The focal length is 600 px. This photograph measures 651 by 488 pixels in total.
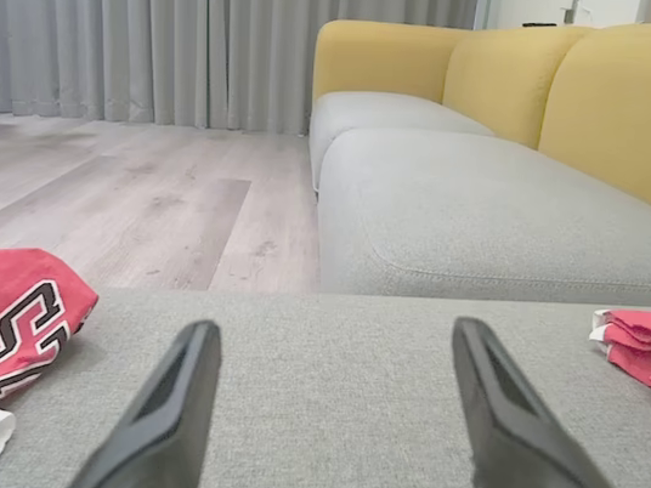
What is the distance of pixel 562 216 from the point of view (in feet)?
2.731

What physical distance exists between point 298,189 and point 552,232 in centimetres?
166.7

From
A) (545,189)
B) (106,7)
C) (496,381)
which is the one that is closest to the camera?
(496,381)

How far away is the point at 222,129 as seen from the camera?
12.064ft

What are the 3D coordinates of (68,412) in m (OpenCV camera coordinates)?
(-0.135, 0.089, 0.308)

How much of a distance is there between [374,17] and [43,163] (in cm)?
210.0

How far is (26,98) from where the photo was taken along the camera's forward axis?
12.003ft

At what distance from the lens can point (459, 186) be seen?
965 millimetres

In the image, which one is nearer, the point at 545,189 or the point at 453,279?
the point at 453,279

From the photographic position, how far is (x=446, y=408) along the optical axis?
32.5cm

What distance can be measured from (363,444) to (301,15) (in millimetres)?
3613

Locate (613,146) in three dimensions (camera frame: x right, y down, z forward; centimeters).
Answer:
(62.8, -21.2, 129.6)

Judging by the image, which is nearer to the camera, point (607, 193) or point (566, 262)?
point (566, 262)

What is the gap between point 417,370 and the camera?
14.36 inches

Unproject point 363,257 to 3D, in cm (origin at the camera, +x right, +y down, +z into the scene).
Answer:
(5.0, 1.9, 76.3)

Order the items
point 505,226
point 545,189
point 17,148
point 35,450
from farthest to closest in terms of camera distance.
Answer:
point 17,148 → point 545,189 → point 505,226 → point 35,450

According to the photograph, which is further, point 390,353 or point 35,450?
point 390,353

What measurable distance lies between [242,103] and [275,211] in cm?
183.2

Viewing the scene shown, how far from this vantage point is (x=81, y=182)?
7.363 feet

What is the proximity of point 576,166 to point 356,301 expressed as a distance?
45.75 inches

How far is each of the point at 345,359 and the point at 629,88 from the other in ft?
3.808

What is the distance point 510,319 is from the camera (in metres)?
0.463

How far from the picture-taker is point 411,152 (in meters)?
1.255
